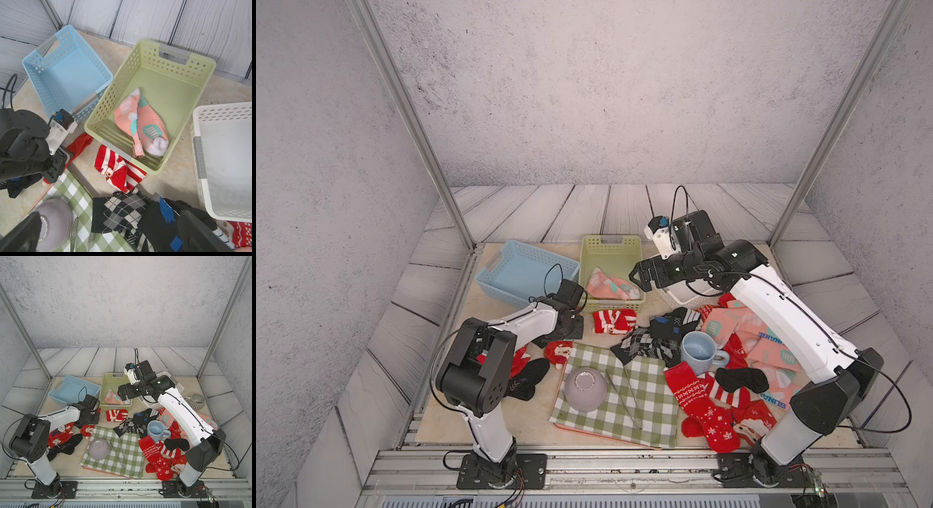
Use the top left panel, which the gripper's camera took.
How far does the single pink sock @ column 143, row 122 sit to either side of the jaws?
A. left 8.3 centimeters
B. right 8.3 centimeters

B

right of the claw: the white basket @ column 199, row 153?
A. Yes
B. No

A

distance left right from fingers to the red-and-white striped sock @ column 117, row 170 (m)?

right 0.013 meters

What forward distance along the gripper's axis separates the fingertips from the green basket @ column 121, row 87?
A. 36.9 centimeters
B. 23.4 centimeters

A

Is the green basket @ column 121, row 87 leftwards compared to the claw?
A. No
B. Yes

A

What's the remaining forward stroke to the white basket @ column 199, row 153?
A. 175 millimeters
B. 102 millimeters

A

